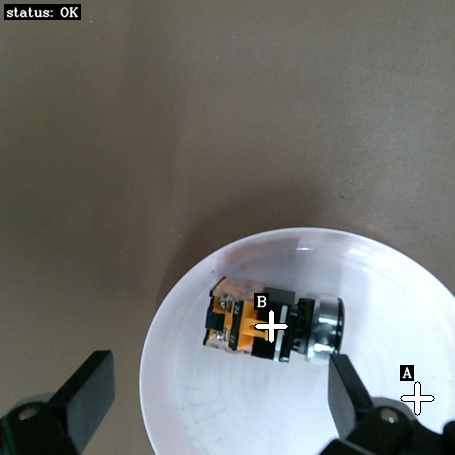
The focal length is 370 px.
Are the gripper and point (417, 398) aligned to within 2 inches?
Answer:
Nope.
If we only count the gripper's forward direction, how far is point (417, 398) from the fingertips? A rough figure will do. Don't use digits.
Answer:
One inch.
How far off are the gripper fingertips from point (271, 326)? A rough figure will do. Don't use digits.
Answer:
One inch.
